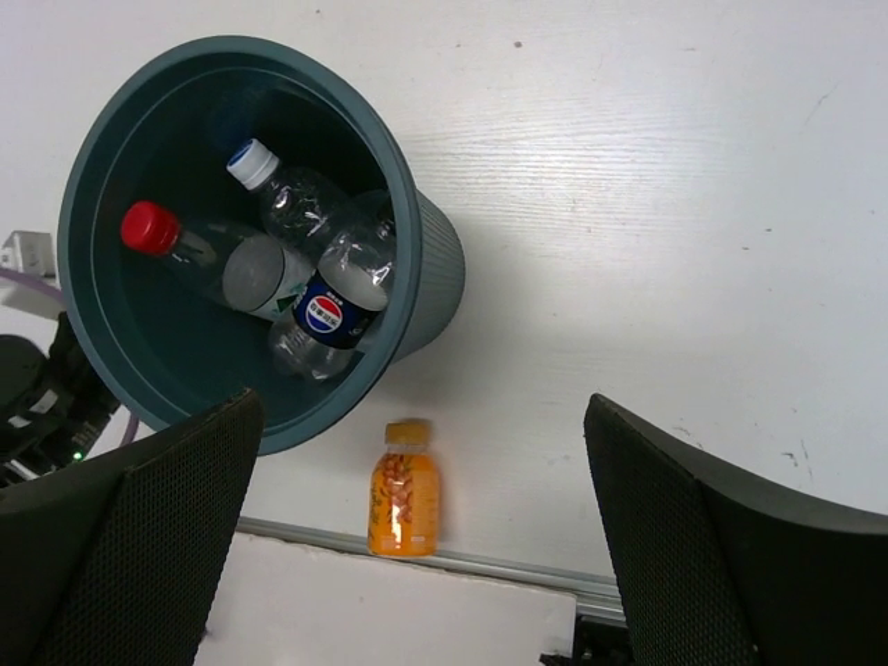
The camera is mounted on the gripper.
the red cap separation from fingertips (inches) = 11
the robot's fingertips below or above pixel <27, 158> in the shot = below
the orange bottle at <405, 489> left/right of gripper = left
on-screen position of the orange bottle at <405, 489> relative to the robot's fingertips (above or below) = below
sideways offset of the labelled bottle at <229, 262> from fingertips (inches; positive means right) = -6
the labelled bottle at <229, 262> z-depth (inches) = 16
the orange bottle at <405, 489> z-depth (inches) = 19
